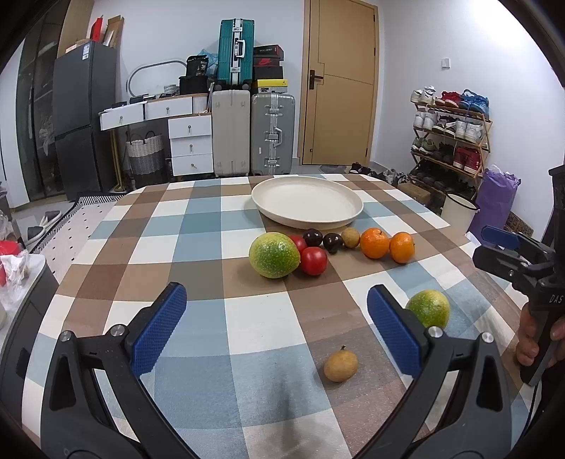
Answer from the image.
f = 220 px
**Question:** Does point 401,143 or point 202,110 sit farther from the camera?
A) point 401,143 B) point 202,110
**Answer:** A

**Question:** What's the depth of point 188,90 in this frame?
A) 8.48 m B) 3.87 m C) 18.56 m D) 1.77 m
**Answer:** D

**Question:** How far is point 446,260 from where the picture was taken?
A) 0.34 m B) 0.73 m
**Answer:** A

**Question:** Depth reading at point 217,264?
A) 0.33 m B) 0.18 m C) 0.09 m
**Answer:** A

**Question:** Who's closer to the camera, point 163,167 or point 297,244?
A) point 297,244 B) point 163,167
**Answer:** A

